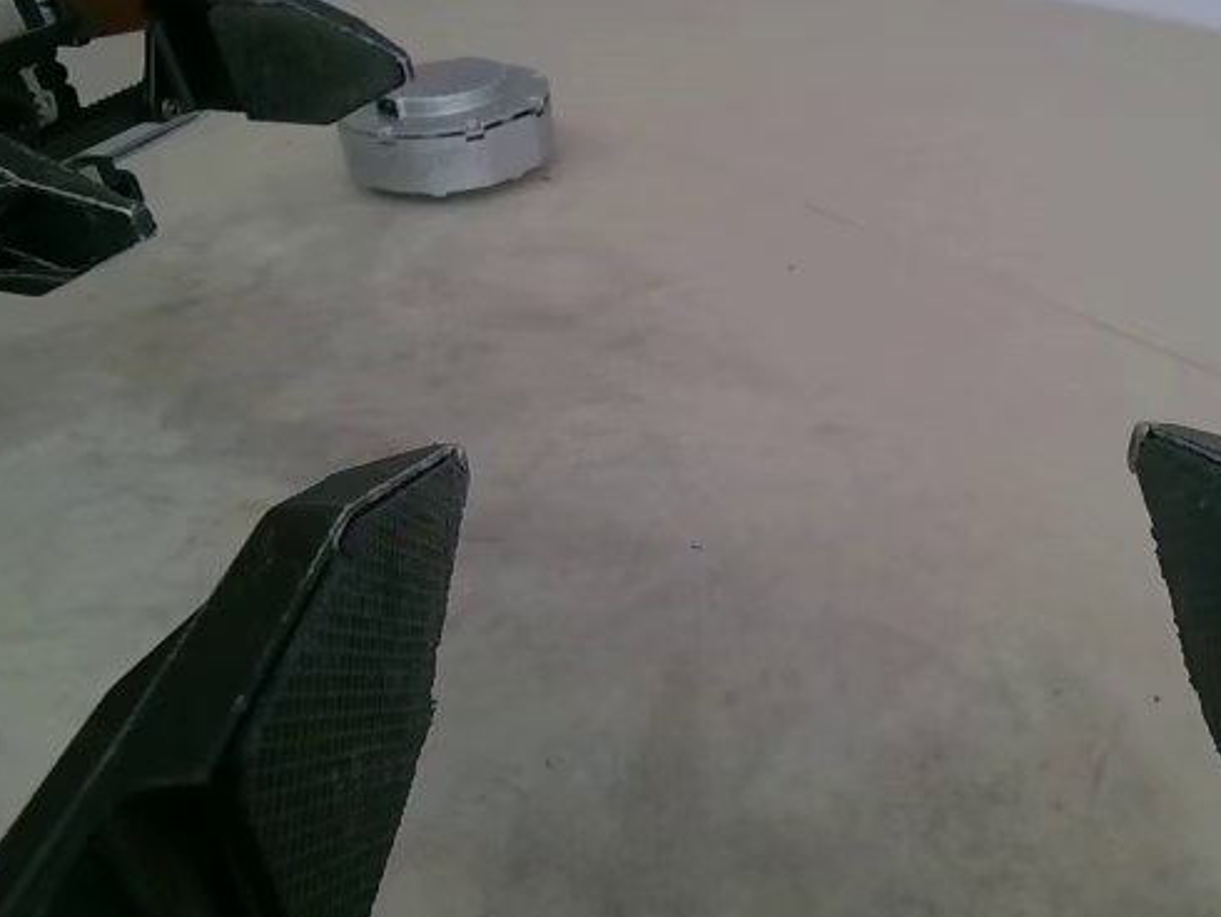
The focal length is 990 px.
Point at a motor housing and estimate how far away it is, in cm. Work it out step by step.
Location: (449, 128)
Edges: (343, 146), (550, 111)
Size in pixels = √((550 − 343)² + (146 − 111)²) = 210 px
Actual size ≈ 7.8 cm
Distance from the camera = focal length × actual size ÷ size in pixels = 990 × 7.8 ÷ 210 = 36.8 cm
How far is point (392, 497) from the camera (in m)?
0.08
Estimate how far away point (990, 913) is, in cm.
14.9
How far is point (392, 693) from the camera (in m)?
0.08
